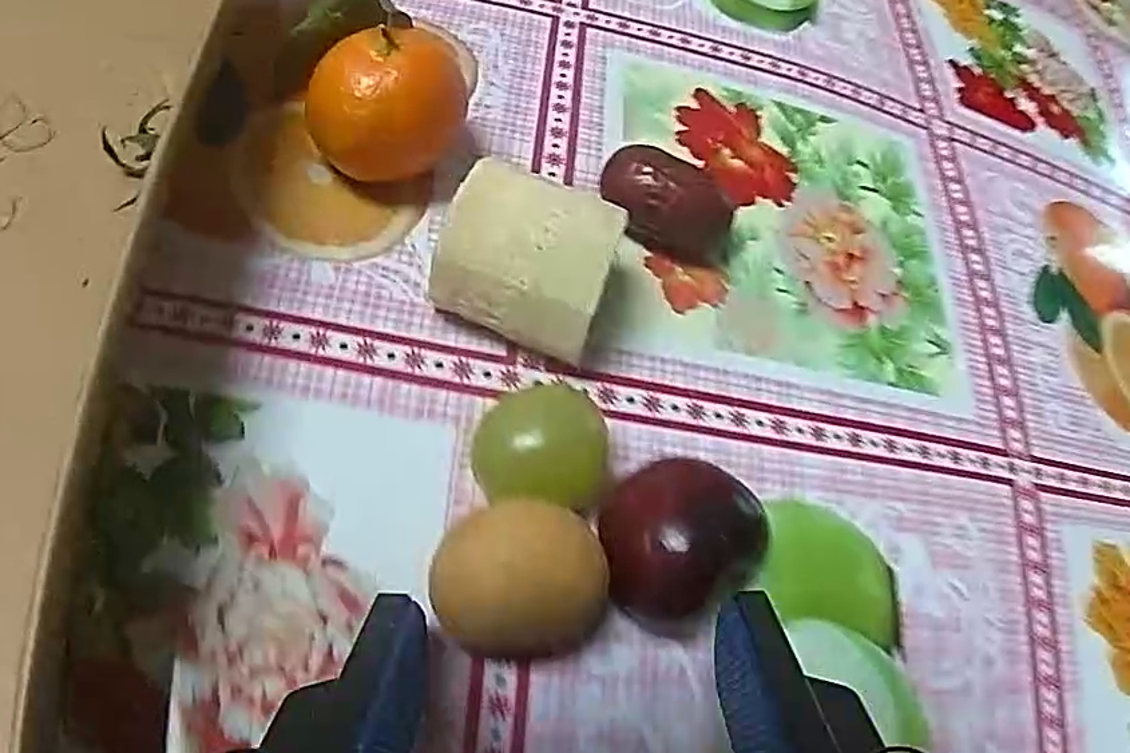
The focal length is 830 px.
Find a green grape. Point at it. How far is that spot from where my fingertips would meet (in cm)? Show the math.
Where the fingertips would meet: at (568, 616), depth ≈ 13.1 cm
Green grape: at (539, 444), depth ≈ 13.5 cm
Ahead = object depth − fingertip depth = 13.5 − 13.1 = 0.4 cm
Right of the fingertips ≈ -0.5 cm
Down from the fingertips ≈ -2.8 cm
Distance = √(ahead² + right² + down²) = √(0.4² + (-0.5)² + (-2.8)²) = 2.9 cm
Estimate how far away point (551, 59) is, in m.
0.206
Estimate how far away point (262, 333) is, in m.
0.150
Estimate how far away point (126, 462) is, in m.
0.131
